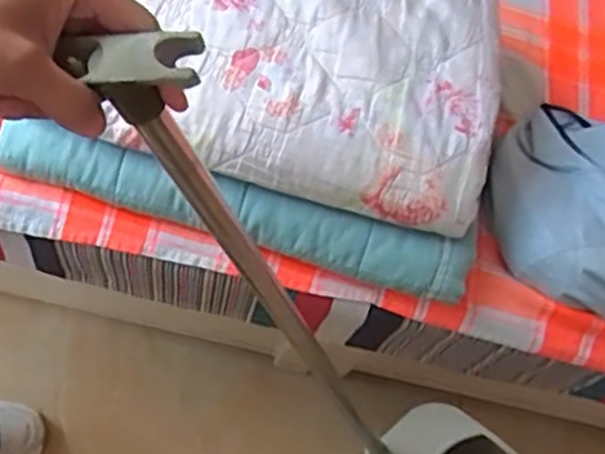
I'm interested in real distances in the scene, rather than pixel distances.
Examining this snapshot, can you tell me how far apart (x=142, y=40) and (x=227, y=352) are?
37.35 inches

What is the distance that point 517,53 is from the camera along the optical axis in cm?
98.0

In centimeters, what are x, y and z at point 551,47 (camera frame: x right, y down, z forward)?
(30.5, -22.7, 97.1)

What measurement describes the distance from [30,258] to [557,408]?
0.85 m

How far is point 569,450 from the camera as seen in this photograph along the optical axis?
1.25 meters

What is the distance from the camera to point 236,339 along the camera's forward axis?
1.21 m

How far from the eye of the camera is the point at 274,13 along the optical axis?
782 millimetres

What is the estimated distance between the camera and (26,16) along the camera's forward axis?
0.977ft

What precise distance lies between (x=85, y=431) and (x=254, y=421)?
27.2cm

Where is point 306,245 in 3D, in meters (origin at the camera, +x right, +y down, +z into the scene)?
(0.000, 0.018, 0.768)

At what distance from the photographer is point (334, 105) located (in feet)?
2.44

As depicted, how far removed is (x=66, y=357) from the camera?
1.19m

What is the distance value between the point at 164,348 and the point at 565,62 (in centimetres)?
72.8

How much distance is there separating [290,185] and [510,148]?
0.29 metres

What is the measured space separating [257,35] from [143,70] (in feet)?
1.60

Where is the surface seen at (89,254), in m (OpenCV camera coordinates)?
(-0.239, 0.030, 0.807)

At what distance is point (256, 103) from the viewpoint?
29.04 inches

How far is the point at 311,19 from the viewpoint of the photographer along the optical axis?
780 mm
